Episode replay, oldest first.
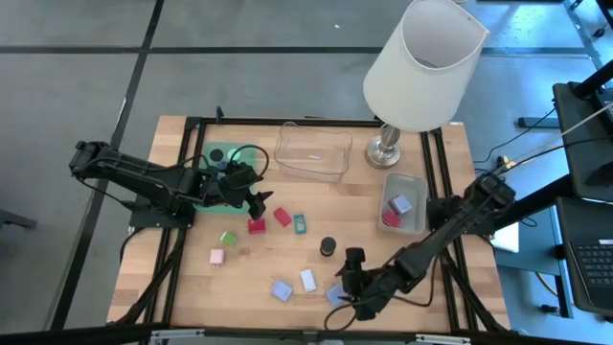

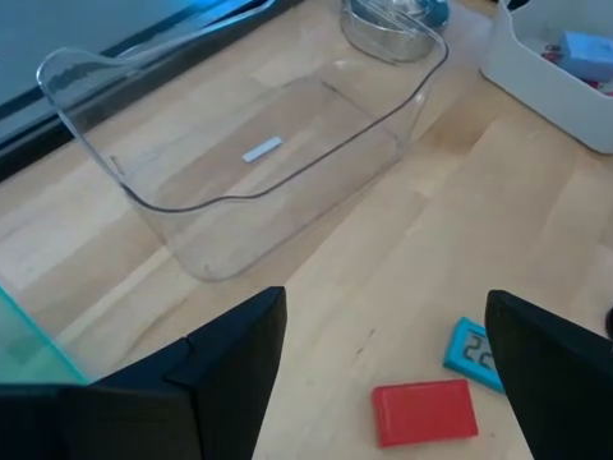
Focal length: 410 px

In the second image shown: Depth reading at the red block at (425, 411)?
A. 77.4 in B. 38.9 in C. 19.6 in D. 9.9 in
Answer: D. 9.9 in
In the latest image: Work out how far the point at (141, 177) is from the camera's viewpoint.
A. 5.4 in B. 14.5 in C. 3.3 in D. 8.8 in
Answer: B. 14.5 in
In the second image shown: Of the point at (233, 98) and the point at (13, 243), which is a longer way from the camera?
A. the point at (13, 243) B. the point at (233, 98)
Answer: B. the point at (233, 98)
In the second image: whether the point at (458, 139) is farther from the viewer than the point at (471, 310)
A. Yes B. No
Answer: A. Yes
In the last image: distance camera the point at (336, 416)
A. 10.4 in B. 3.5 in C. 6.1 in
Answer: A. 10.4 in
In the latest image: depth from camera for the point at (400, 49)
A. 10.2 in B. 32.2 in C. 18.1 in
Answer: C. 18.1 in
